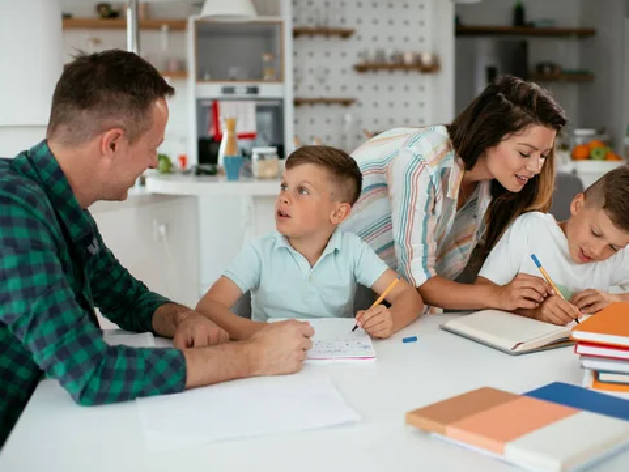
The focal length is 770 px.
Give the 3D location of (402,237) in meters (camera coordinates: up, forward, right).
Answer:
(0.00, 1.80, 0.20)

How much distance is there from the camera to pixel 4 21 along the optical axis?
3.04 meters

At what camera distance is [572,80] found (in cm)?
751

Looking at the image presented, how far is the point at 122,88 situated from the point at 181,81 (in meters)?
5.75

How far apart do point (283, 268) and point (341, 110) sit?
5.40m

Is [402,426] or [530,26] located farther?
[530,26]

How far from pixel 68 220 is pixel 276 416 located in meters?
0.50

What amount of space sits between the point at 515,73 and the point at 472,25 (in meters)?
0.62

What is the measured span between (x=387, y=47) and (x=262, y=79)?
126 cm

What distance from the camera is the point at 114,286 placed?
155 cm

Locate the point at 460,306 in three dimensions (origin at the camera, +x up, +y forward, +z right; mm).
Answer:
(-160, 1737, 331)

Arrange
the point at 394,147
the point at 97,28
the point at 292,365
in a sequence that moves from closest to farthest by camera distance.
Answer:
the point at 292,365 < the point at 394,147 < the point at 97,28

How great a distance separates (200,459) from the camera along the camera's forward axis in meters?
0.90

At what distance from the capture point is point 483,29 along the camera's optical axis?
7189 millimetres

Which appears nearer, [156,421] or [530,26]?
[156,421]

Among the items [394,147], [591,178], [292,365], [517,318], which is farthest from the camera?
[591,178]

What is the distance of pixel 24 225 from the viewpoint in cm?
107

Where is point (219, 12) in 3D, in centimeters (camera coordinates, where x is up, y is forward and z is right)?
(131, 453, -56)

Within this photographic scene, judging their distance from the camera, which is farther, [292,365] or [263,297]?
[263,297]

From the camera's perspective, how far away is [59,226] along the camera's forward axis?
1.23 metres

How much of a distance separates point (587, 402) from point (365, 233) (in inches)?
43.0

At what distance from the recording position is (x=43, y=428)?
1.02 meters

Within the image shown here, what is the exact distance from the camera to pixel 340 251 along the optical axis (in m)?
1.79
